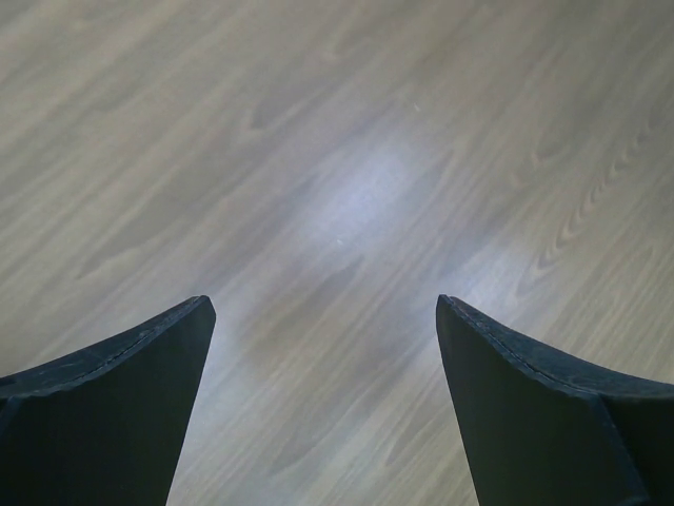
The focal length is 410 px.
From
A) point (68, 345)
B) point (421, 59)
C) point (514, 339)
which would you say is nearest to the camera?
point (514, 339)

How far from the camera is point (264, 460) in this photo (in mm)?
329

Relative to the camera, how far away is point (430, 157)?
15.21 inches

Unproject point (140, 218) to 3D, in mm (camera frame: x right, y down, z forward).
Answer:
(-166, -33, 341)

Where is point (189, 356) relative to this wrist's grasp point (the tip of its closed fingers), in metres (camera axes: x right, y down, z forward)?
(-0.042, 0.015, -0.020)

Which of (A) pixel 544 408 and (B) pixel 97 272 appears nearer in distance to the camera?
(A) pixel 544 408

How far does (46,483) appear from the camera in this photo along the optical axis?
2.71 inches

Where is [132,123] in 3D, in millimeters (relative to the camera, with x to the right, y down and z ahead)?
(-179, -116, 351)

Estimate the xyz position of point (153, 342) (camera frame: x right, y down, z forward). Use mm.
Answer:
(-48, 21, 104)

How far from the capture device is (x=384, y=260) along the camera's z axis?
14.40 inches

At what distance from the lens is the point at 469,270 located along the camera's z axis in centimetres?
37.6

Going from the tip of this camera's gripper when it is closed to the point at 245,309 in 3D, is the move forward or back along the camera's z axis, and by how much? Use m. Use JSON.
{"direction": "forward", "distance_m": 0.194}

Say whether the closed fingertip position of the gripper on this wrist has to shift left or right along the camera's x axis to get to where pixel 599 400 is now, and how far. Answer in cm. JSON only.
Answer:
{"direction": "right", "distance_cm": 4.3}

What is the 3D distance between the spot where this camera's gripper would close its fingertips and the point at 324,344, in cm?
20.6

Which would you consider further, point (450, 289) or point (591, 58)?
point (591, 58)

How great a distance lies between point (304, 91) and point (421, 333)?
0.24 meters

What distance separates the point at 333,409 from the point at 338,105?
0.27 m

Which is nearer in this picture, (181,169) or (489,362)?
(489,362)

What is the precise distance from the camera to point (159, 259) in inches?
13.34

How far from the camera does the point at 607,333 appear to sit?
15.25 inches

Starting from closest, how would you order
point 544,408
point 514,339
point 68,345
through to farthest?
point 544,408 < point 514,339 < point 68,345

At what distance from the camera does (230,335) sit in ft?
1.11

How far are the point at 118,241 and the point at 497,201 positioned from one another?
338 mm

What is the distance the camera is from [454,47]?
1.336 feet

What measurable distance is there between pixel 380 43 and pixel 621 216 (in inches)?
11.57

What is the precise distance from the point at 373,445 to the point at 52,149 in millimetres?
364

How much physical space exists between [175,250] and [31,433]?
294mm
